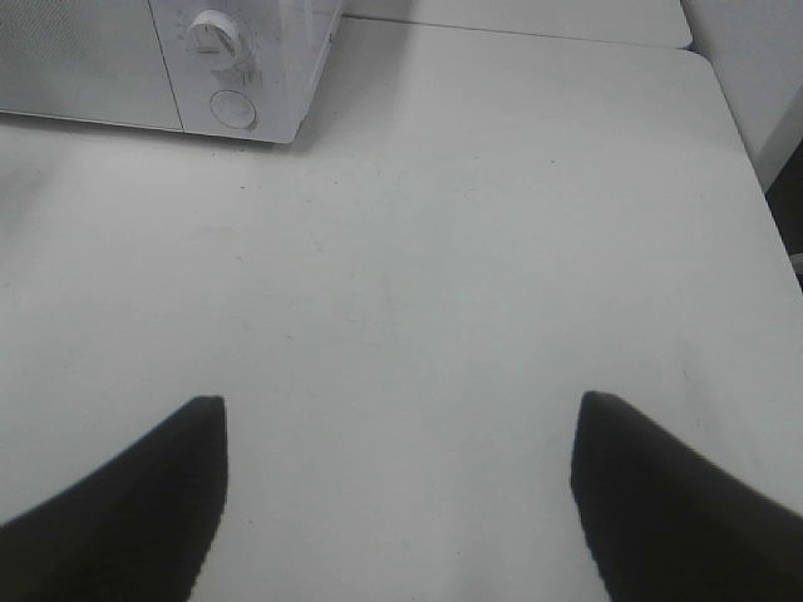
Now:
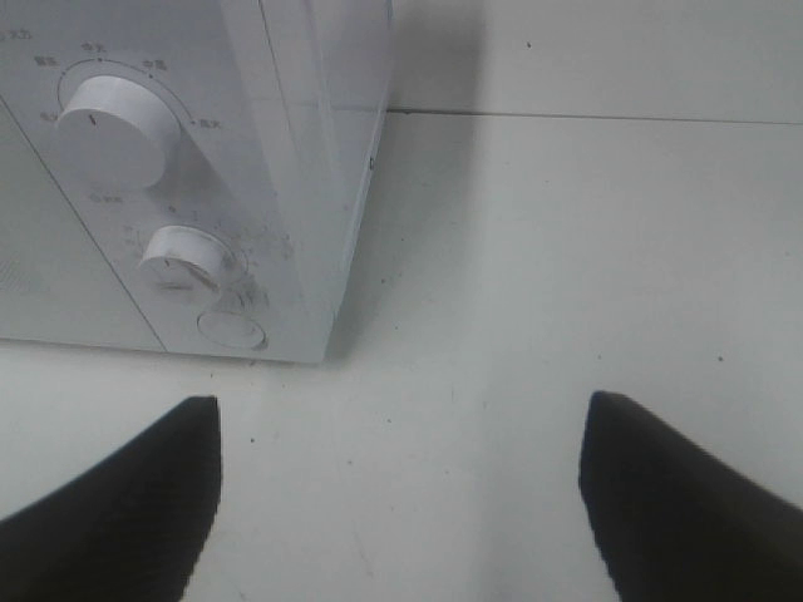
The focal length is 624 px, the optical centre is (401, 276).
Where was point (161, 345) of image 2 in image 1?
[180, 125]
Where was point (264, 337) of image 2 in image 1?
[255, 117]
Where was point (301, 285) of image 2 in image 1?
[285, 67]
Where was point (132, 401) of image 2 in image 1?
[157, 165]
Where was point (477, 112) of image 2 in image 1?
[410, 21]
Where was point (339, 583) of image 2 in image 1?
[299, 255]
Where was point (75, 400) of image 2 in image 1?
[116, 162]
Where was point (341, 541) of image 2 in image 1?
[302, 237]
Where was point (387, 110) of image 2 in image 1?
[343, 15]
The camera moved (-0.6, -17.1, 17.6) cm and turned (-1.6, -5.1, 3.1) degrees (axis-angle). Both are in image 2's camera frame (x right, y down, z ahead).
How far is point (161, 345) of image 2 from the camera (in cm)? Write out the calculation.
Same point in image 1: (180, 125)
Lens distortion: small
Without the rotation = (180, 125) rotated by (1.6, 5.1, -3.1) degrees = (231, 121)
Shift in y = 121 − 345 = -224 px
Pixels from centre = 121 − 276 = -155 px
Depth = (focal length × move down − pixels from centre × move ahead) / shift = (624 × (-17.1) − (-155) × 17.6) / (-224) = (-10670.4 − (-2728)) / (-224) = -7942.4 / (-224) = 35.5 cm
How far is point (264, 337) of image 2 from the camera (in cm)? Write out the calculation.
Same point in image 1: (255, 117)
Lens distortion: small
Without the rotation = (255, 117) rotated by (1.6, 5.1, -3.1) degrees = (303, 108)
Shift in y = 108 − 337 = -229 px
Pixels from centre = 108 − 276 = -168 px
Depth = (focal length × move down − pixels from centre × move ahead) / shift = (624 × (-17.1) − (-168) × 17.6) / (-229) = (-10670.4 − (-2956.8)) / (-229) = -7713.6 / (-229) = 33.7 cm
